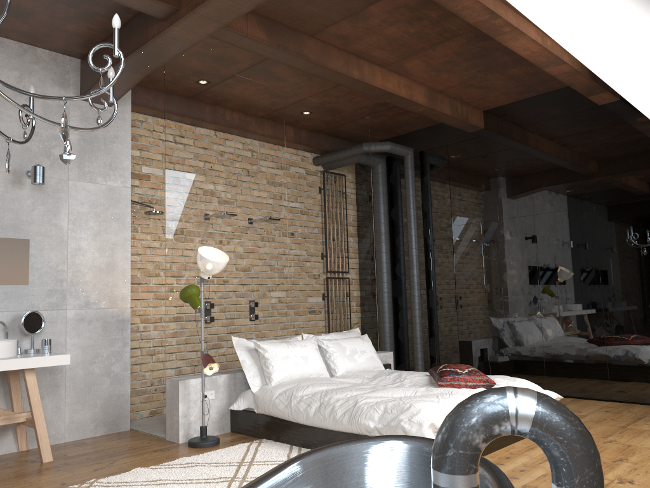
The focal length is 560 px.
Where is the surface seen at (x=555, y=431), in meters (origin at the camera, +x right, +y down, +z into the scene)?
(0.45, 0.37, 1.10)

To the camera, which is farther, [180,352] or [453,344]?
[453,344]

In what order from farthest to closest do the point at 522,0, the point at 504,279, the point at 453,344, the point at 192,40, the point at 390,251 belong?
1. the point at 390,251
2. the point at 453,344
3. the point at 504,279
4. the point at 192,40
5. the point at 522,0

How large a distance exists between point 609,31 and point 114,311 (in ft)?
15.9

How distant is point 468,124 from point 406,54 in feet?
5.79

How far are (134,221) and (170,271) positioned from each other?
48.1 inches

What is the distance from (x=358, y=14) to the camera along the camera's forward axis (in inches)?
177

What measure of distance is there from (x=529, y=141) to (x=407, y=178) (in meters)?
1.58

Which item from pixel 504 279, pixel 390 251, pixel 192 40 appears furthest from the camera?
pixel 390 251

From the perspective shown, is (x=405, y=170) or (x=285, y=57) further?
(x=405, y=170)

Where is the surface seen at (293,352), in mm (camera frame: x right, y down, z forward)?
(-279, 962, 5003)

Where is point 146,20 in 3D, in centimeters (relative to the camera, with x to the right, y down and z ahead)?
(-134, -168, 425)

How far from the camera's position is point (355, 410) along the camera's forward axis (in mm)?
3929

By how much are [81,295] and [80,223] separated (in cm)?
63

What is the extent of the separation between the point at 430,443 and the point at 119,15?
3990 mm

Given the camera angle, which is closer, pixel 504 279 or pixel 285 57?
pixel 285 57

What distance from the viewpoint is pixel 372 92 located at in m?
5.58

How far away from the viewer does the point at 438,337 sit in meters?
7.20

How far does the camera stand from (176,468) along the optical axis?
3.79m

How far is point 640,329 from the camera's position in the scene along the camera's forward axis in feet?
18.3

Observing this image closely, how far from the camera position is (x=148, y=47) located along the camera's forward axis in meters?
4.29

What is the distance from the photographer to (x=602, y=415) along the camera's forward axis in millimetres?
5034

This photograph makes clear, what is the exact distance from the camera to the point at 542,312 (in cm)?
626
